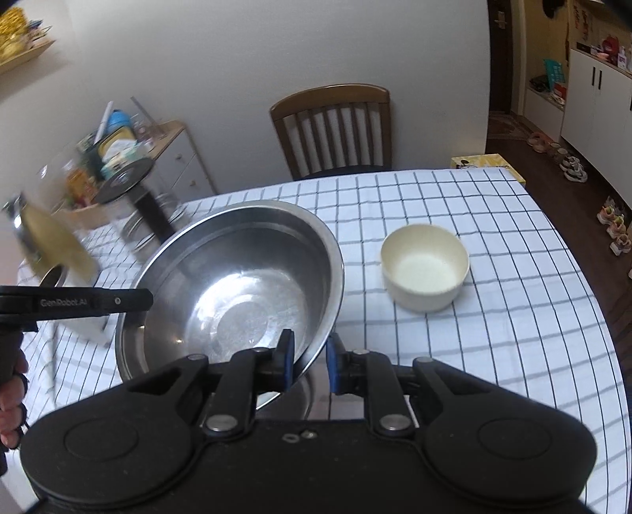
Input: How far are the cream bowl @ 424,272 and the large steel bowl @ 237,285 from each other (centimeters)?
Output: about 26.9 cm
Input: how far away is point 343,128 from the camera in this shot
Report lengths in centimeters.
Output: about 109.2 cm
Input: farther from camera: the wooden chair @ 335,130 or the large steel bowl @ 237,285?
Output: the wooden chair
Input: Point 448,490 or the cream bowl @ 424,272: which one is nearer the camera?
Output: point 448,490
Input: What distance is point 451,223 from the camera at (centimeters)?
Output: about 43.5 cm
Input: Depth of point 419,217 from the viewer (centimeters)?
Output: about 45.8 cm
